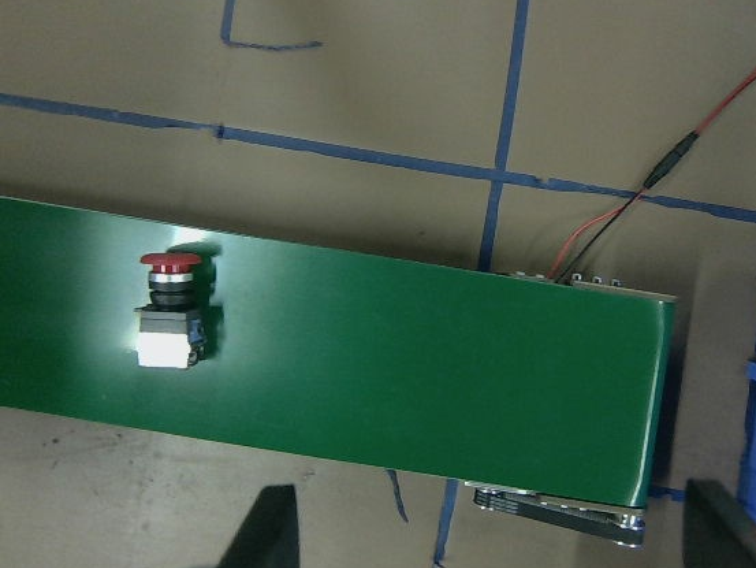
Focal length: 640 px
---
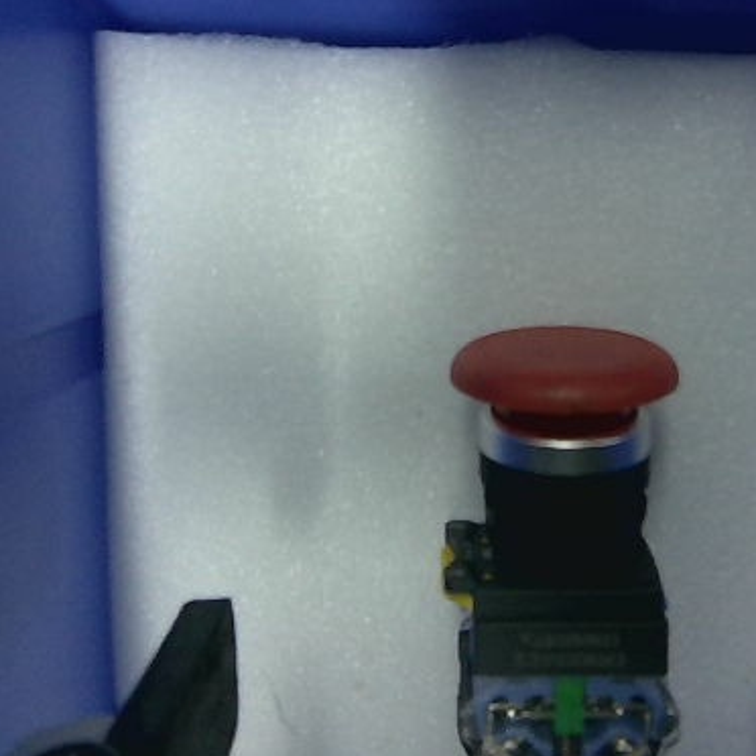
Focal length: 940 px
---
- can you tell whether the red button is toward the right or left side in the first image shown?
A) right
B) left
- B)
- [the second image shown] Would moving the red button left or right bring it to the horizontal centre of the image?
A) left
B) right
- A)
